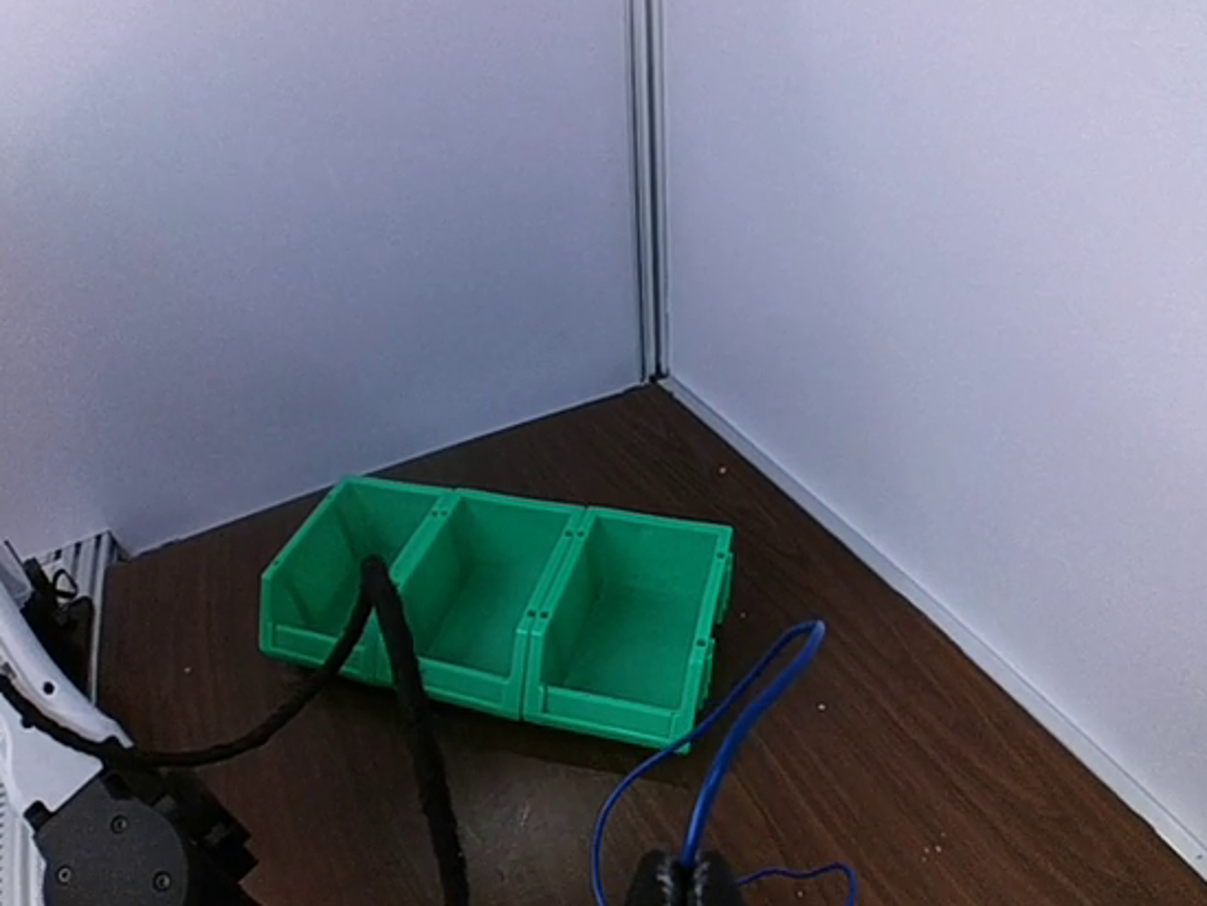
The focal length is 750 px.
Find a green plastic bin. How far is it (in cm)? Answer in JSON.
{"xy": [632, 612], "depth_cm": 62.1}
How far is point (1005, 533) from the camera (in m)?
0.544
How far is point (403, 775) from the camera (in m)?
0.493
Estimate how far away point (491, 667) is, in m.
0.570
